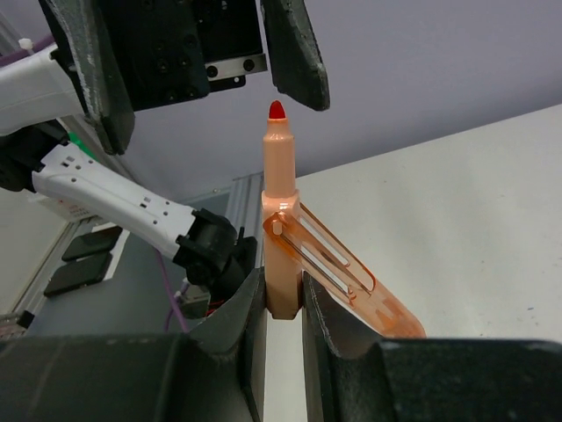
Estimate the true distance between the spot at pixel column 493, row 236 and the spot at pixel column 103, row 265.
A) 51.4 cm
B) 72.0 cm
B
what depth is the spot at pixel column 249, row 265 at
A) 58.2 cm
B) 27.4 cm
A
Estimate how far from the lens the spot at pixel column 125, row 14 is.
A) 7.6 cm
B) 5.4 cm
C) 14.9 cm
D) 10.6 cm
C
